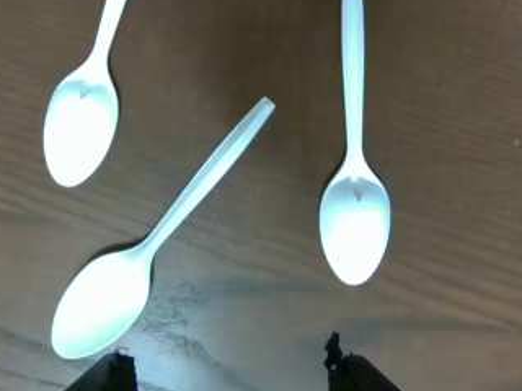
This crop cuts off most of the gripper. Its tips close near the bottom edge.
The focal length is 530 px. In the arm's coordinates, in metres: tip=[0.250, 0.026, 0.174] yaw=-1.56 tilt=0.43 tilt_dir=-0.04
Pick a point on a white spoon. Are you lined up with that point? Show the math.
White spoon: at (356, 201)
Where the gripper would land: (217, 249)
Error right in the picture ≈ 0.072 m
Error up in the picture ≈ 0.027 m
Picture right, in the arm's axes = (cos(yaw), sin(yaw)) = (cos(-1.56), sin(-1.56)) = (0.011, -1.000)
Picture up, in the arm's axes = (-sin(yaw), cos(yaw)) = (1.000, 0.011)
Move = error right · picture right + error up · picture up = 0.072 · (0.011, -1.000) + 0.027 · (1.000, 0.011) = (0.028, -0.072) m
New position = tip + move = (0.250, 0.026) + (0.028, -0.072) = (0.278, -0.046) m
Distance to move = √(0.028² + (-0.072)²) = 0.077 m
Lined up (within 0.02 m)? 0.077 ≥ 0.02, so no
